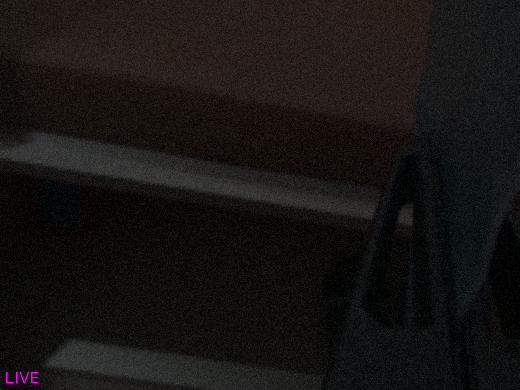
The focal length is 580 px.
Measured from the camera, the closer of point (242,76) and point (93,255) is point (242,76).
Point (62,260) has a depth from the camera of 1006 mm.
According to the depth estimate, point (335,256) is 1019 mm from the camera.
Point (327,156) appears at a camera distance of 624 mm.
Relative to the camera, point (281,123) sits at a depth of 615 mm.
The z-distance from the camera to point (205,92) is 614 mm.
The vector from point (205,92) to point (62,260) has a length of 513 mm.
